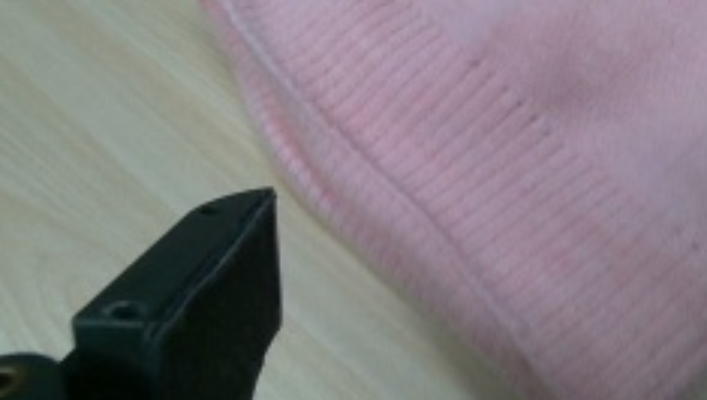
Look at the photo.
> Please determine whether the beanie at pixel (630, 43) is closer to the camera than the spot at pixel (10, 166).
Yes.
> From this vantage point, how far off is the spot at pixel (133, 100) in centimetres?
23.6
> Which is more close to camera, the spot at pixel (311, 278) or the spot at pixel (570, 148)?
spot at pixel (570, 148)
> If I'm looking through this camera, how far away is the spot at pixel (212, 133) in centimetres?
21.9
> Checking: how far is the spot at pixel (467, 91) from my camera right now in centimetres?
16.7
